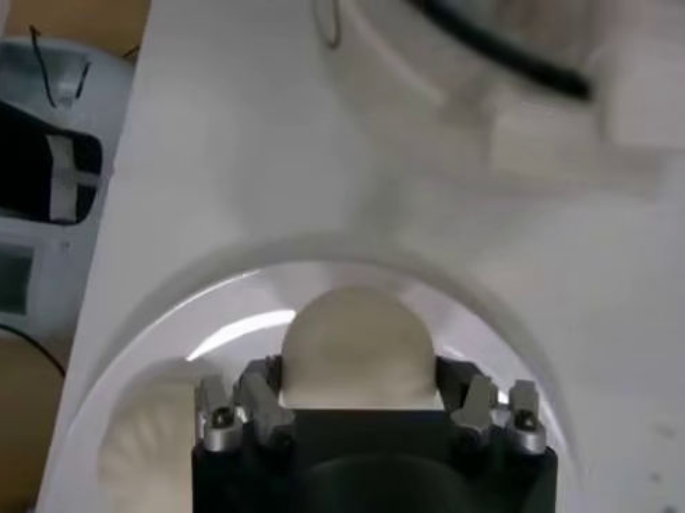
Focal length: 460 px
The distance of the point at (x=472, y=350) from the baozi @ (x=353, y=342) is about 98 mm.
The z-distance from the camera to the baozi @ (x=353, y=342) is 231 mm.
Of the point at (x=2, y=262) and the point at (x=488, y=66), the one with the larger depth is the point at (x=2, y=262).
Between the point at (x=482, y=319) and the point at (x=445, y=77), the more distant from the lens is the point at (x=482, y=319).
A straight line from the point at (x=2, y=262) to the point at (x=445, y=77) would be 890 mm long.
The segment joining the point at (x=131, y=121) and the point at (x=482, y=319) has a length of 284 mm.
